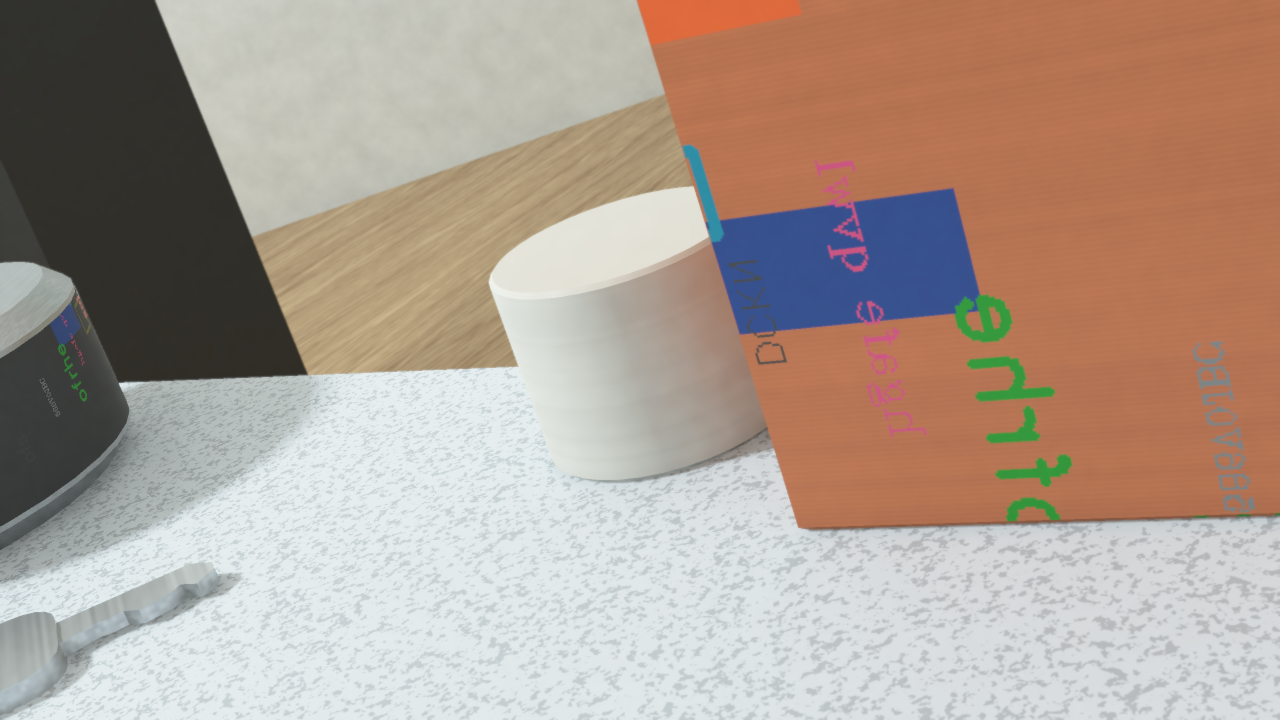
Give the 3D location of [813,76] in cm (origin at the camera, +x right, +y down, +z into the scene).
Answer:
(1.8, -3.0, 18.2)

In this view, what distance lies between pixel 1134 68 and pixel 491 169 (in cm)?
341.3

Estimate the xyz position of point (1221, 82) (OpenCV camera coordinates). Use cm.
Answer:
(5.5, -2.6, 16.3)

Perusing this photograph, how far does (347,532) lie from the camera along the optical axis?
0.253 metres

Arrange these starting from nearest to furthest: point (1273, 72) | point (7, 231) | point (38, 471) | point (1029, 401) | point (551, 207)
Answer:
1. point (1273, 72)
2. point (1029, 401)
3. point (38, 471)
4. point (7, 231)
5. point (551, 207)

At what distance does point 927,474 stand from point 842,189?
3.6 cm

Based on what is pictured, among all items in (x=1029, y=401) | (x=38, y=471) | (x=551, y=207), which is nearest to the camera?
(x=1029, y=401)

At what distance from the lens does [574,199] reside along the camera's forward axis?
10.252 feet

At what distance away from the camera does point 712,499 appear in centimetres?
22.7

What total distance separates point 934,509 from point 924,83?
0.052 meters

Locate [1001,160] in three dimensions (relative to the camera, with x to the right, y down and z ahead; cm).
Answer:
(3.7, -2.1, 17.7)

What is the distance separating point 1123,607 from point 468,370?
0.499ft

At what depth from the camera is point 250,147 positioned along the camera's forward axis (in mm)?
3585

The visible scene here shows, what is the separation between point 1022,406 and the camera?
0.189 metres

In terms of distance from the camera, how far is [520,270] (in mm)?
243

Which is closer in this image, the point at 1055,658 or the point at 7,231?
the point at 1055,658

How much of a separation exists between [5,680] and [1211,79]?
0.173 meters

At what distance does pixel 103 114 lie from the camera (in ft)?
5.411

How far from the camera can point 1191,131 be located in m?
0.167

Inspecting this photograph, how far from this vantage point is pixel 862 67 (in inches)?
7.04

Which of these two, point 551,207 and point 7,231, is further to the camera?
point 551,207
